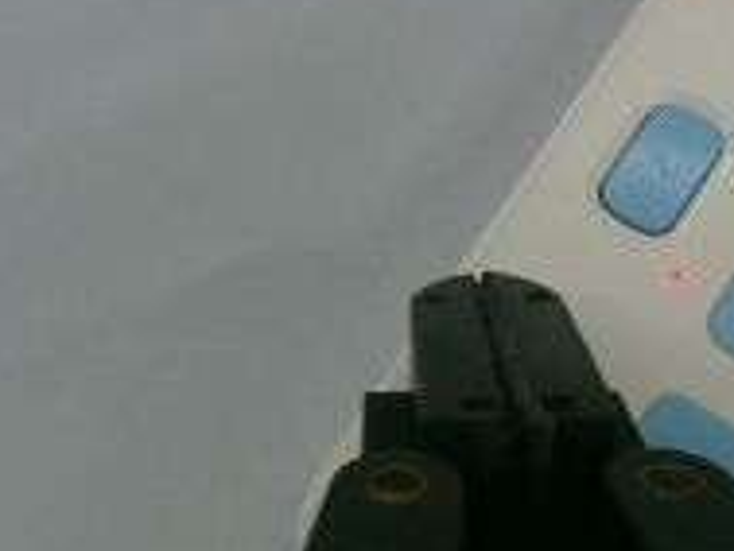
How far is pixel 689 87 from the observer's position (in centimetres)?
11.5

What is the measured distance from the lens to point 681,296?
4.29 inches

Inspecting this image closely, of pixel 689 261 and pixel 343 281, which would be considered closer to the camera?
pixel 689 261

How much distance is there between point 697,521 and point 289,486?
0.291ft

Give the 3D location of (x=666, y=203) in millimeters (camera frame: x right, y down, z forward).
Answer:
(41, -10, 112)

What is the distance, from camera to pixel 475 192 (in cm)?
14.9

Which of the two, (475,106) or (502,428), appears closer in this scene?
(502,428)

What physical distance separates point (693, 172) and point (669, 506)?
0.195 ft

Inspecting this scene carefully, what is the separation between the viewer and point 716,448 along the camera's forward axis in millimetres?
104

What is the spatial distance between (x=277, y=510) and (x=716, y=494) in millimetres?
89

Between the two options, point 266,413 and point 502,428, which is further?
point 266,413

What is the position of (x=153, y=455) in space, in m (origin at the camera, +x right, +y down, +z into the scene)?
(-0.037, 0.032, 0.148)

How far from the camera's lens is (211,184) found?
0.158 metres

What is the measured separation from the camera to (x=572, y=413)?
0.076 m

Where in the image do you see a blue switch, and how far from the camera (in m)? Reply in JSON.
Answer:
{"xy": [666, 168], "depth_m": 0.113}

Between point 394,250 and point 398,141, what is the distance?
20mm

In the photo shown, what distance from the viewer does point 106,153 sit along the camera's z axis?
0.163 meters

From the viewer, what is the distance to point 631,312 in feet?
0.360
